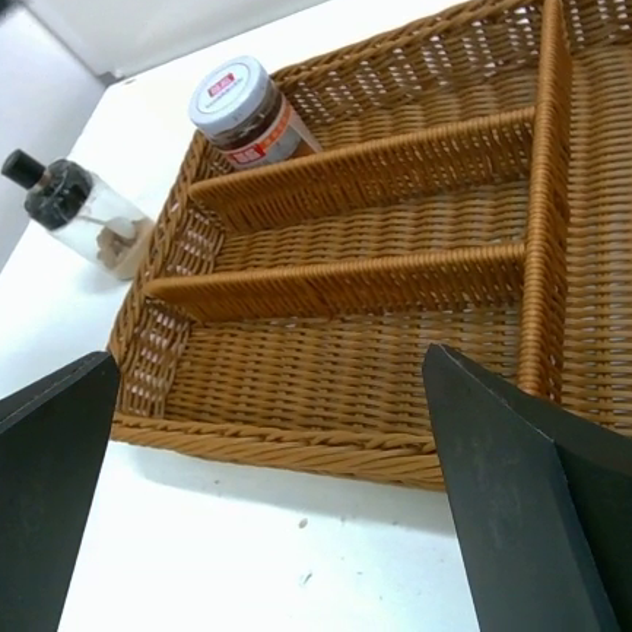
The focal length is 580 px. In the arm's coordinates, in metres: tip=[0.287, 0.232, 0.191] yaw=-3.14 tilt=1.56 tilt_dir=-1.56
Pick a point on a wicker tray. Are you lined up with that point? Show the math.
Wicker tray: pixel (294, 292)
Going straight down, the gripper lands at: (482, 524)
Gap right in the picture ≈ -0.070 m
Gap up in the picture ≈ 0.135 m
Picture right, in the arm's axes = (cos(yaw), sin(yaw)) = (cos(-3.14), sin(-3.14)) = (-1.000, -0.002)
Picture up, in the arm's axes = (-sin(yaw), cos(yaw)) = (0.002, -1.000)
Move = gap right × picture right + gap up × picture up = -0.070 × (-1.000, -0.002) + 0.135 × (0.002, -1.000) = (0.070, -0.135) m
Goal = tip + move = (0.287, 0.232) + (0.070, -0.135) = (0.357, 0.097) m
Length of the move = √(0.070² + (-0.135)²) = 0.152 m
Lined up (within 0.02 m)? 0.152 ≥ 0.02, so no
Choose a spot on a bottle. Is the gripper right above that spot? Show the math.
Bottle: pixel (70, 200)
Going straight down, the gripper lands at: (482, 524)
Gap right in the picture ≈ -0.242 m
Gap up in the picture ≈ 0.267 m
Picture right, in the arm's axes = (cos(yaw), sin(yaw)) = (cos(-3.14), sin(-3.14)) = (-1.000, -0.002)
Picture up, in the arm's axes = (-sin(yaw), cos(yaw)) = (0.002, -1.000)
Move = gap right × picture right + gap up × picture up = -0.242 × (-1.000, -0.002) + 0.267 × (0.002, -1.000) = (0.243, -0.267) m
Goal = tip + move = (0.287, 0.232) + (0.243, -0.267) = (0.530, -0.035) m
Length of the move = √(0.243² + (-0.267)²) = 0.361 m
Lined up (within 0.02 m)? 0.361 ≥ 0.02, so no
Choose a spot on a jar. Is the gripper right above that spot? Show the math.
Jar: pixel (238, 107)
Going straight down, the gripper lands at: (482, 524)
Gap right in the picture ≈ -0.069 m
Gap up in the picture ≈ 0.246 m
Picture right, in the arm's axes = (cos(yaw), sin(yaw)) = (cos(-3.14), sin(-3.14)) = (-1.000, -0.002)
Picture up, in the arm's axes = (-sin(yaw), cos(yaw)) = (0.002, -1.000)
Move = gap right × picture right + gap up × picture up = -0.069 × (-1.000, -0.002) + 0.246 × (0.002, -1.000) = (0.069, -0.246) m
Goal = tip + move = (0.287, 0.232) + (0.069, -0.246) = (0.356, -0.014) m
Length of the move = √(0.069² + (-0.246)²) = 0.255 m
Lined up (within 0.02 m)? 0.255 ≥ 0.02, so no
